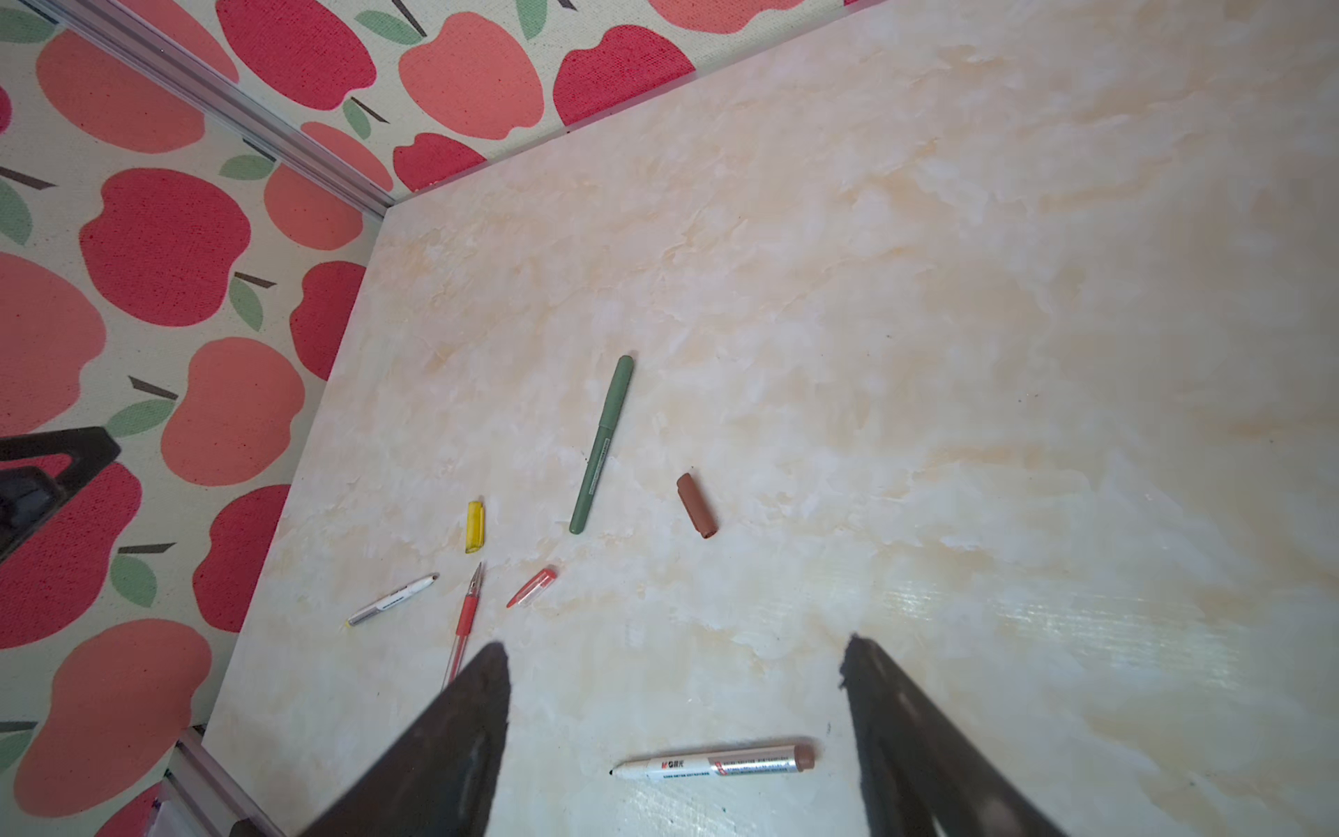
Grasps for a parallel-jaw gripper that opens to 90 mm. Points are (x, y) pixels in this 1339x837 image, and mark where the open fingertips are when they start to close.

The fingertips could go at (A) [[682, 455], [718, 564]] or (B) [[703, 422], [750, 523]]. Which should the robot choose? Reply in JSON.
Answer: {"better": "A", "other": "misses"}

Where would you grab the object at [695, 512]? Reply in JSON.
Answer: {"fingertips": [[673, 465], [723, 557]]}

